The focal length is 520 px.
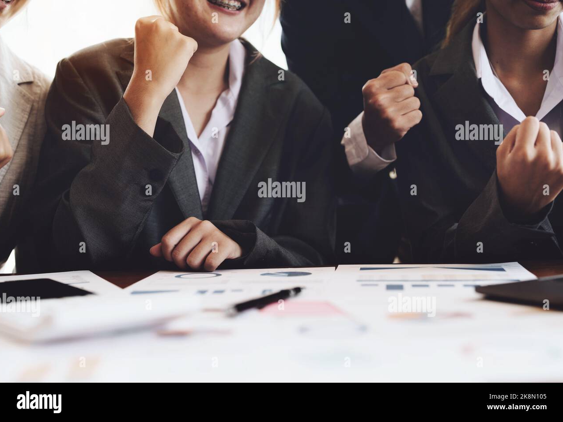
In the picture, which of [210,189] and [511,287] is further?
[210,189]

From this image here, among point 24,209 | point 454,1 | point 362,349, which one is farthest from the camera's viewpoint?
point 454,1

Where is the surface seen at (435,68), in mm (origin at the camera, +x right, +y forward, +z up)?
(343, 1158, 317)

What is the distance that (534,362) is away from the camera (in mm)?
355

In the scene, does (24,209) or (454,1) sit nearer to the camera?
(24,209)

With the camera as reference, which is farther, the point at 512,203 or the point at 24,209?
the point at 24,209

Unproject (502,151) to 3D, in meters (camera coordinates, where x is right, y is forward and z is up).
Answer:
(0.34, 0.81, 0.09)

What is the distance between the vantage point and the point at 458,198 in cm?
109

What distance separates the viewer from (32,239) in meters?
1.03

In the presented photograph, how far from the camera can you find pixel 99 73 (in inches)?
42.4

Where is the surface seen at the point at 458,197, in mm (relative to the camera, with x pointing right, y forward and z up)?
(373, 1094, 29)

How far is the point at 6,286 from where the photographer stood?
0.66 meters

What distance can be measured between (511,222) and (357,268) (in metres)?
0.26

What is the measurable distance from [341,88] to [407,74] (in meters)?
0.31

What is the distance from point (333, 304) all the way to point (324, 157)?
2.05 feet

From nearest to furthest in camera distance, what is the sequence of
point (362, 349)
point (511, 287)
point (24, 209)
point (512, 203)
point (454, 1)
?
point (362, 349), point (511, 287), point (512, 203), point (24, 209), point (454, 1)

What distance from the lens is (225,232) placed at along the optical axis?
0.88 meters

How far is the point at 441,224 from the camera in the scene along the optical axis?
3.50ft

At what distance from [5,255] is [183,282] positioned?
0.58 metres

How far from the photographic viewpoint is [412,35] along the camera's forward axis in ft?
4.28

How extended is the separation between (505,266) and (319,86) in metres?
0.73

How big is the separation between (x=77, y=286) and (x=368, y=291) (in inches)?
14.5

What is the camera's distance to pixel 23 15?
4.35 ft
